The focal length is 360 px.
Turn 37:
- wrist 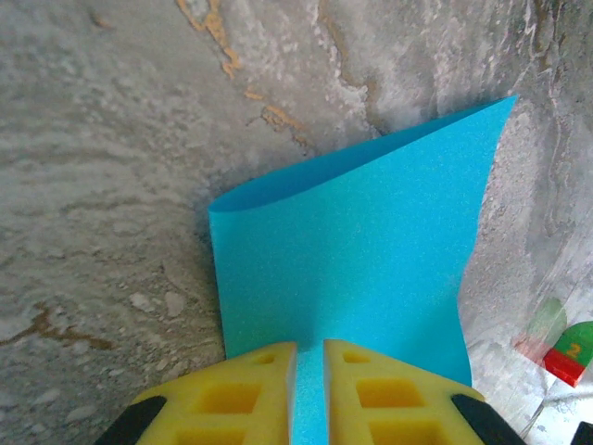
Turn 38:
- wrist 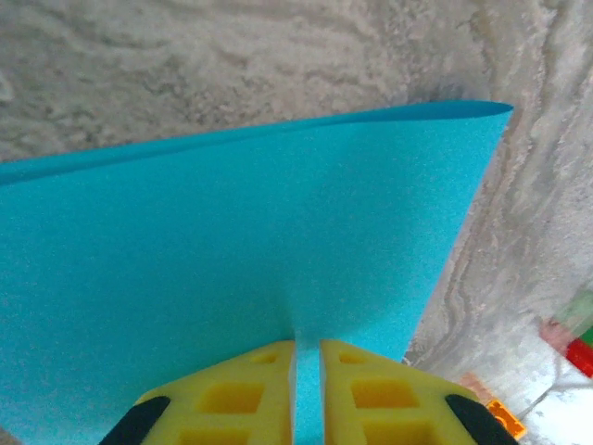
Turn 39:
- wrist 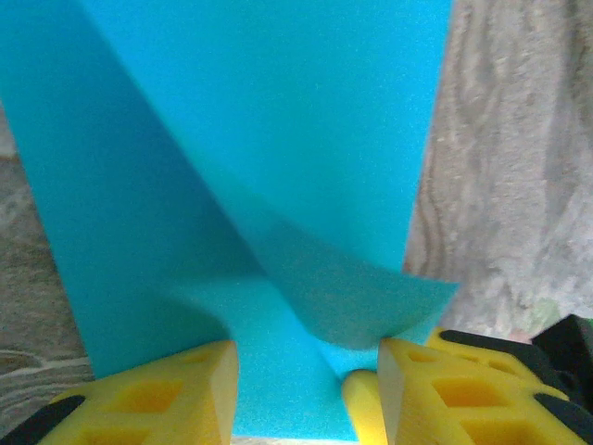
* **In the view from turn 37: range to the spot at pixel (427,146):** 0.089 m
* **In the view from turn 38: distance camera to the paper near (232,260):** 0.064 m
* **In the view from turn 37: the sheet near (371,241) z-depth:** 0.091 m
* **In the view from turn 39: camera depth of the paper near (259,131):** 0.077 m
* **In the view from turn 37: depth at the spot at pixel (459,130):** 0.094 m
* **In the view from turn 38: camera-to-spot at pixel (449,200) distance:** 0.086 m
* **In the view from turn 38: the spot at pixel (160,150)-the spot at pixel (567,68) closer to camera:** the spot at pixel (160,150)
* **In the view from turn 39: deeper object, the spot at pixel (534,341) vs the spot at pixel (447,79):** the spot at pixel (534,341)
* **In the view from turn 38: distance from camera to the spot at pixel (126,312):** 0.060 m
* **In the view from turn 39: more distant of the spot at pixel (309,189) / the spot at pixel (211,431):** the spot at pixel (309,189)
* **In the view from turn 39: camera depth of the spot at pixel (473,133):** 0.133 m
